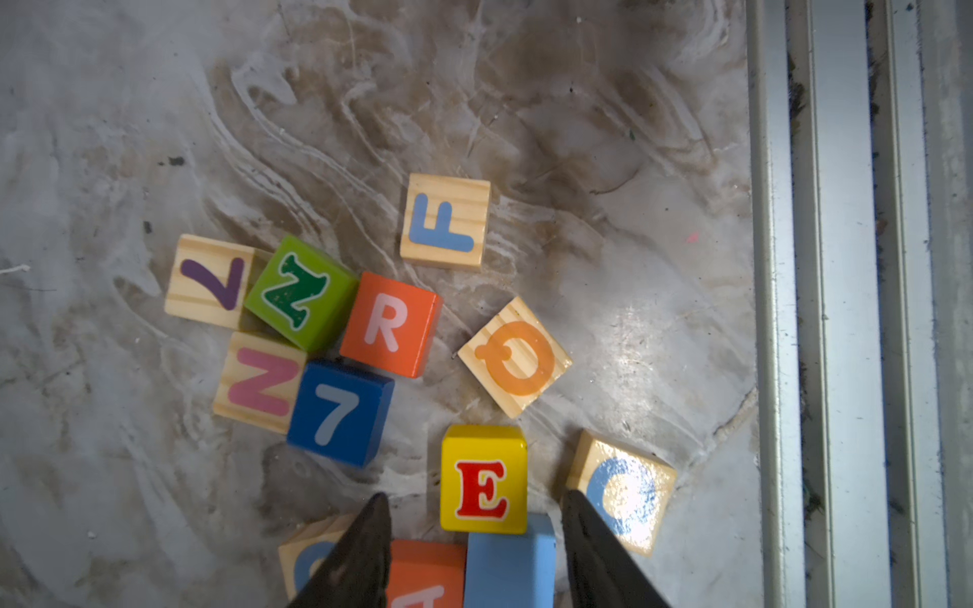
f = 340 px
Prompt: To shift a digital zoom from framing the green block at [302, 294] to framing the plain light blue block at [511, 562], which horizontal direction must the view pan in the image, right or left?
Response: right

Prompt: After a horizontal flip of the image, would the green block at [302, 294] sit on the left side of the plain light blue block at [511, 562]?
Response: no

